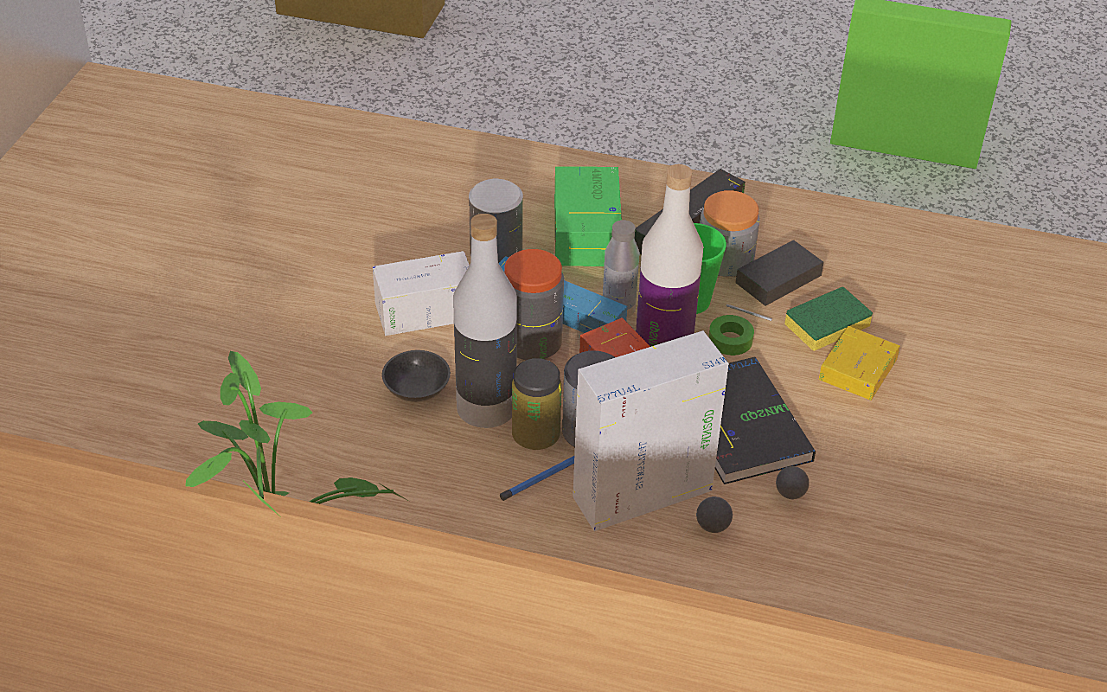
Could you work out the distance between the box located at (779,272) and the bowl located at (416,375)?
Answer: 0.52 m
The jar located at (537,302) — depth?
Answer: 2.00 m
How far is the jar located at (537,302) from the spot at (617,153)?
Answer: 1.61 m
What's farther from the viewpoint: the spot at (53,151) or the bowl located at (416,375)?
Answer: the spot at (53,151)
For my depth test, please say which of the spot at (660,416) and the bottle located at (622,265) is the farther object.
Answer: the bottle located at (622,265)
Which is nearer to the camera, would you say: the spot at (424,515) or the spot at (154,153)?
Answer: the spot at (424,515)
